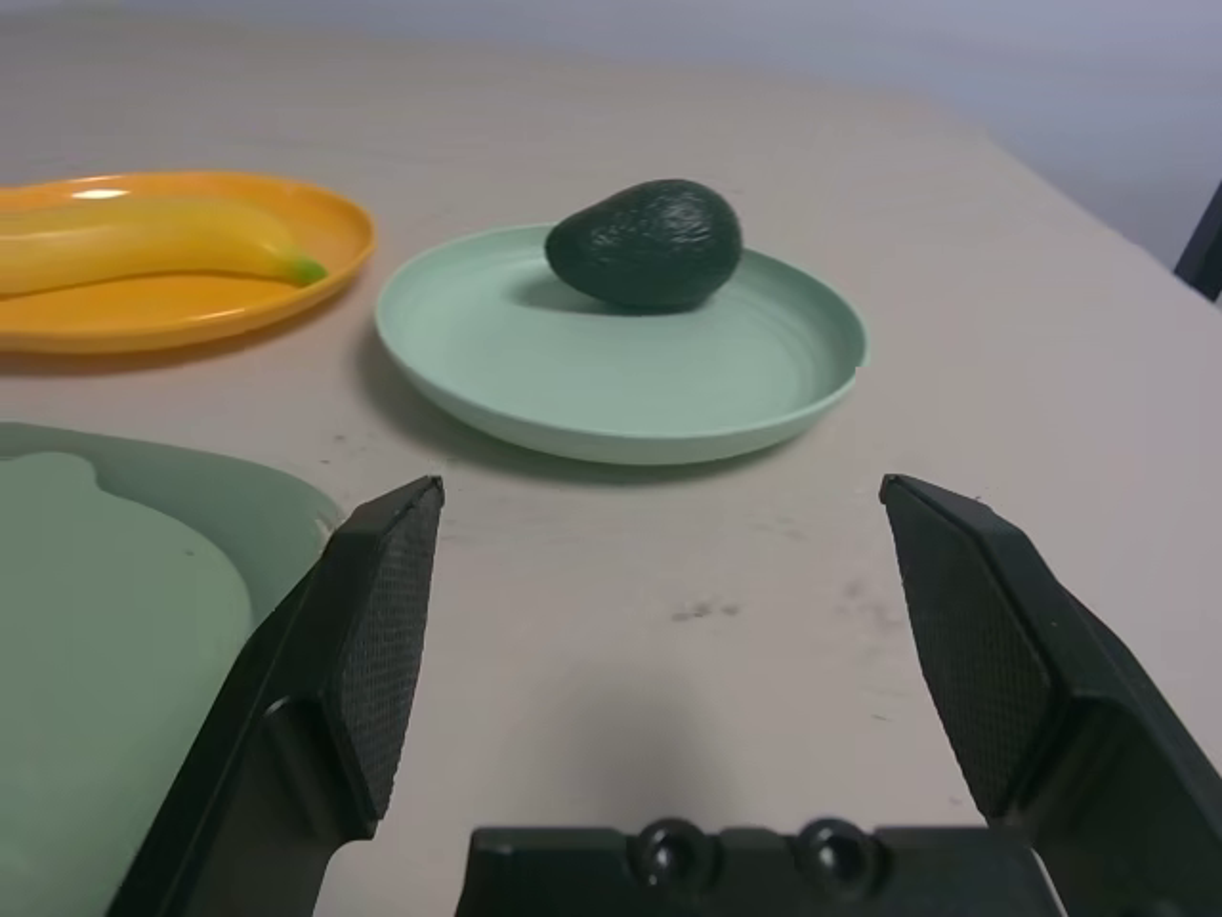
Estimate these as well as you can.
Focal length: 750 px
Prompt: Is it wrong to say the avocado isn't to the left of the yellow banana?
(A) no (B) yes
Response: (A) no

Prompt: Ignoring the half of the frame that the yellow banana is missing from, which half remains to look at, right or left?
(A) left (B) right
Response: (A) left

